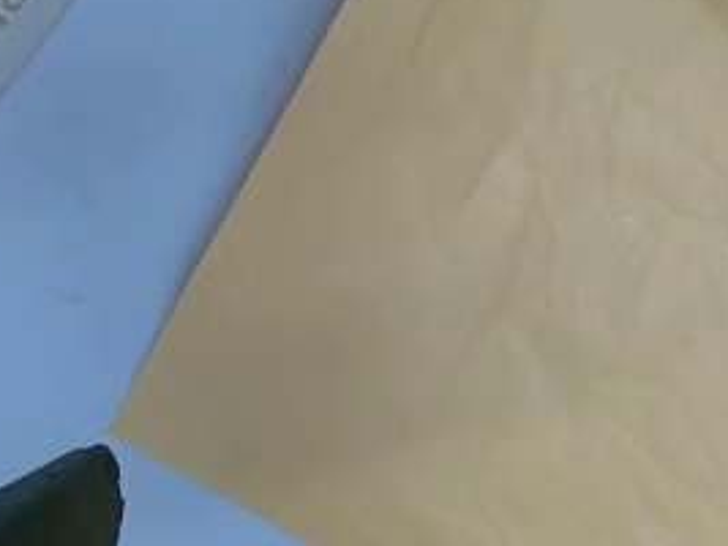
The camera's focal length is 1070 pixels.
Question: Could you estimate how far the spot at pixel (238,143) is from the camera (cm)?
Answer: 29.7 cm

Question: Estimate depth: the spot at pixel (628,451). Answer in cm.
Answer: 30.6 cm

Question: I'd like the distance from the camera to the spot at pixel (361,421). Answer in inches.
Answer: 12.2 in

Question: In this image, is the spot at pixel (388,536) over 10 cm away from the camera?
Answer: yes

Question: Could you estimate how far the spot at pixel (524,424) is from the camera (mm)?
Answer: 306 mm

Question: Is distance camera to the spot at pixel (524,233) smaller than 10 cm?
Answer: no

